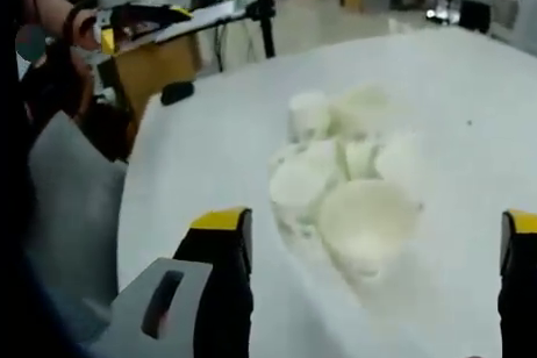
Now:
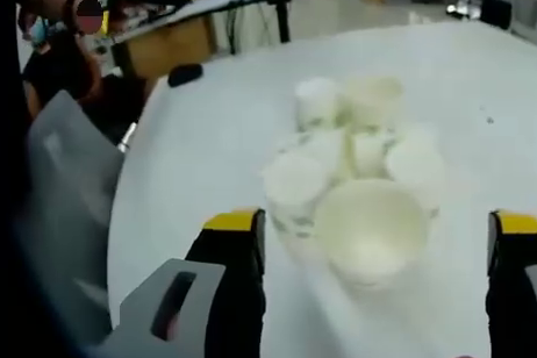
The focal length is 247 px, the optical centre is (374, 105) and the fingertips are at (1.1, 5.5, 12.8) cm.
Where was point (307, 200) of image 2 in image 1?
[309, 202]
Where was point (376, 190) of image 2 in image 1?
[369, 189]
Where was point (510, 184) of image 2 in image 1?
[492, 180]
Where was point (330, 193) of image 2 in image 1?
[329, 195]
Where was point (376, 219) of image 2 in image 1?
[370, 214]
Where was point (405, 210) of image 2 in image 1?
[395, 206]
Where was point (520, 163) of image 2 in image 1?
[501, 160]
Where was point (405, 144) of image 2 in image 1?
[392, 148]
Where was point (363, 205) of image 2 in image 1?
[358, 203]
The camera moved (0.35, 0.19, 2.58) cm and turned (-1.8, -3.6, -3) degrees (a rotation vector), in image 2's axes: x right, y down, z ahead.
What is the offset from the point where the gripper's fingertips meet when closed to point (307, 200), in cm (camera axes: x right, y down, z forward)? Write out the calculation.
Match in image 1: (309, 202)
Lens distortion: small
With the camera's turn undone = (309, 202) rotated by (1.8, 3.6, 3) degrees = (321, 189)
Disparity in x = 321 − 307 = 14 px
Pixels from centre = 321 − 374 = -53 px
Depth = (focal length × move right − pixels from centre × move ahead) / disparity = (247 × 0.35 − (-53) × 2.58) / 14 = (86.45 − (-136.74)) / 14 = 223.19 / 14 = 15.9 cm
Right of the camera ≈ -4.7 cm
Down from the camera ≈ 6.7 cm
From the fingertips = (right, down, depth) − fingertips = (-4.7, 6.7, 15.9) − (1.1, 5.5, 12.8) = (-5.8, 1.2, 3.1) cm
Between the fingers? no
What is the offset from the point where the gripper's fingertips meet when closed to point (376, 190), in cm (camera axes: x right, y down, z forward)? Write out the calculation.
Match in image 1: (369, 189)
Lens distortion: too large to triangulate
Depth ≈ 16.1 cm
Right of the camera ≈ 0.1 cm
Down from the camera ≈ 5.8 cm
From the fingertips = (right, down, depth) − fingertips = (0.1, 5.8, 16.1) − (1.1, 5.5, 12.8) = (-1.0, 0.3, 3.3) cm
Between the fingers? no
